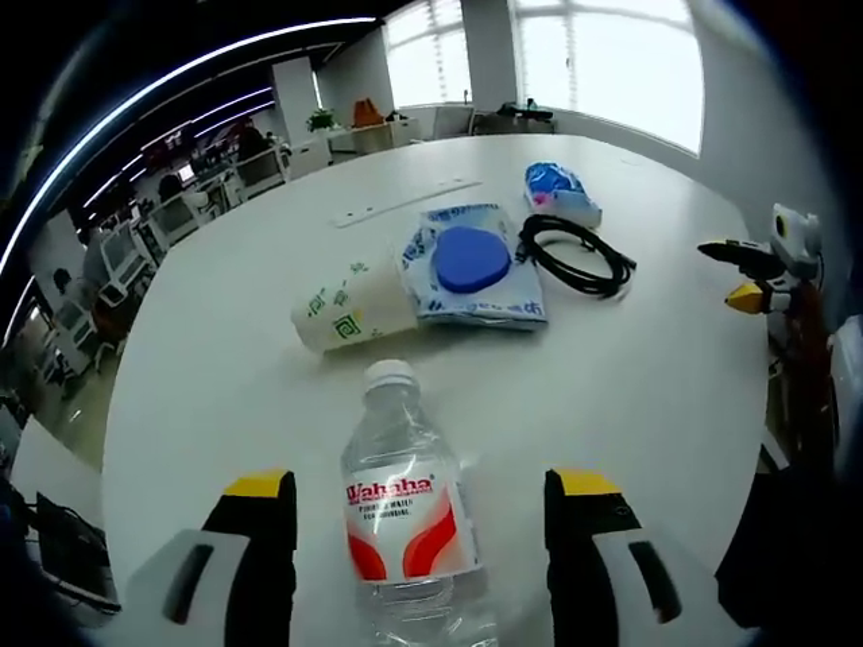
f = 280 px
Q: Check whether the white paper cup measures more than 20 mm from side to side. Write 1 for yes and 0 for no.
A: 1
